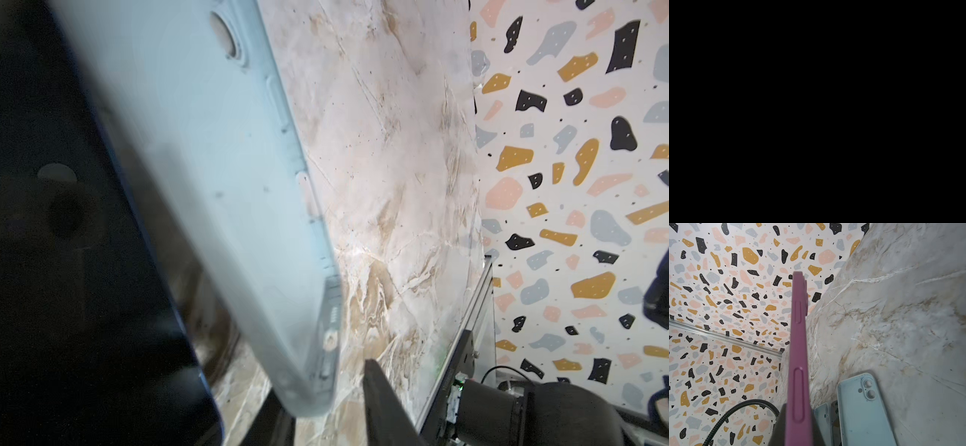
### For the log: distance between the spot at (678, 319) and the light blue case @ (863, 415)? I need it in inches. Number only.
42.1

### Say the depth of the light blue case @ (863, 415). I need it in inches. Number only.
10.8

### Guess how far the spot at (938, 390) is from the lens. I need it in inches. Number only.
7.8

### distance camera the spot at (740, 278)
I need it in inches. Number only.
23.1

